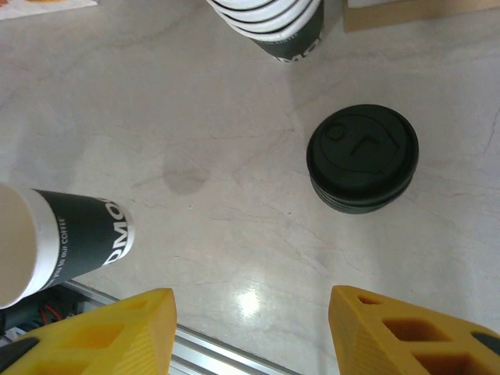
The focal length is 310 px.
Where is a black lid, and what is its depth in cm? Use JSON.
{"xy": [363, 148], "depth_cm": 24.4}
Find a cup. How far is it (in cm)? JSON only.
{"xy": [58, 236], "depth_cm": 21.5}
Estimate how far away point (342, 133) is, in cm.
25.6
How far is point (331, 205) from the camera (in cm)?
29.9
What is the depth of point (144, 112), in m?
0.406
